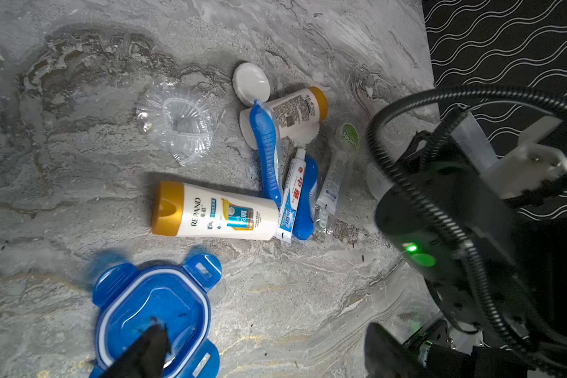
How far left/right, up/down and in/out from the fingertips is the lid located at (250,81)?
1.8 cm left, then 6.4 cm up, then 24.3 cm forward
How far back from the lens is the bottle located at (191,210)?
21.4 cm
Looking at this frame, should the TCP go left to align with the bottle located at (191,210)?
Yes
